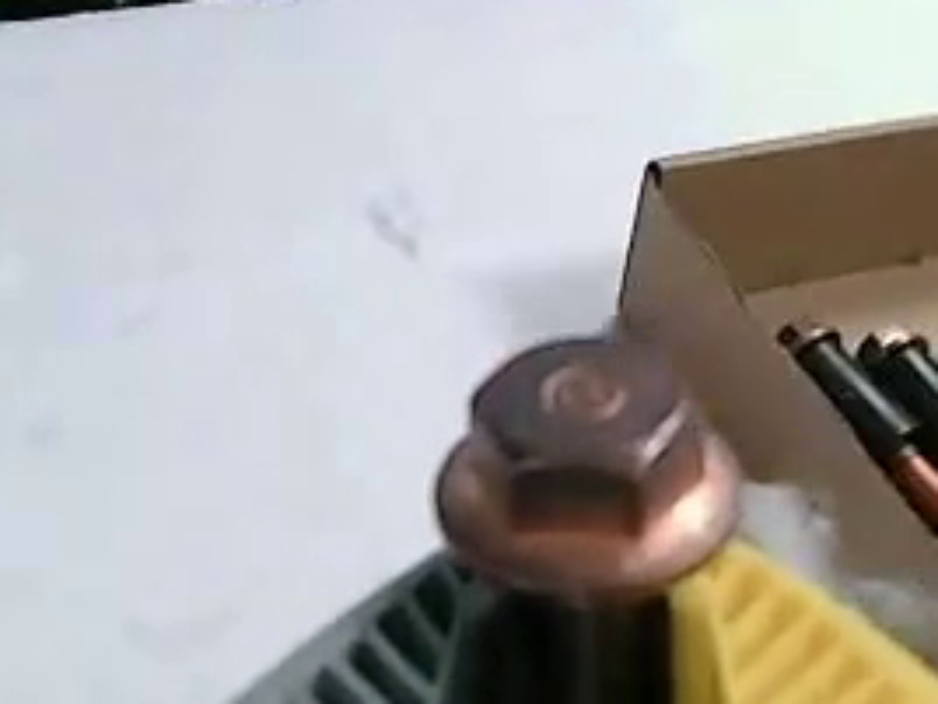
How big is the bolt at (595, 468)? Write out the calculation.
True span ≈ 2.0 cm
Opposite edges: (464, 558), (695, 401)
Span in pixels = √((695 - 464)² + (558 - 401)²) = 279 px
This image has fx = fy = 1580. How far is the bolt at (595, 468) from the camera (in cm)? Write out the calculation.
Depth = focal length × true span / span in pixels = 1580 × 2.0 / 279 = 11.3 cm
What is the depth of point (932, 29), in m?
0.571
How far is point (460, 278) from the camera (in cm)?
40.9
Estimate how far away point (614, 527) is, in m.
0.110
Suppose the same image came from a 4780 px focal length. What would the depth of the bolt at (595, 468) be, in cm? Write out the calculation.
Depth = focal length × true span / span in pixels = 4780 × 2.0 / 279 = 34.3 cm
